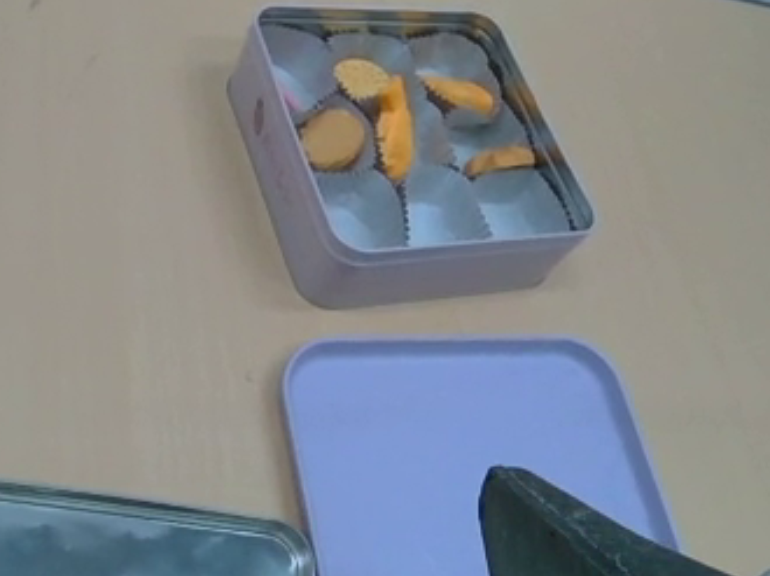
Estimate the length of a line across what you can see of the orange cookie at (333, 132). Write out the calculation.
True size ≈ 3.8 cm
Endpoints: (333, 108), (333, 169)
Size in pixels = 169 − 108 = 61 px
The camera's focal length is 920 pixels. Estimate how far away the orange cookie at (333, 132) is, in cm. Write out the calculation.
Distance from the camera = focal length × true size ÷ size in pixels = 920 × 3.8 ÷ 61 = 57.3 cm
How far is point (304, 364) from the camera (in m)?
0.501
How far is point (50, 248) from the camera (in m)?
0.486
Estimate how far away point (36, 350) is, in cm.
45.7
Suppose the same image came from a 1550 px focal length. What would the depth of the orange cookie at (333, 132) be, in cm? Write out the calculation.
Distance from the camera = focal length × true size ÷ size in pixels = 1550 × 3.8 ÷ 61 = 96.6 cm
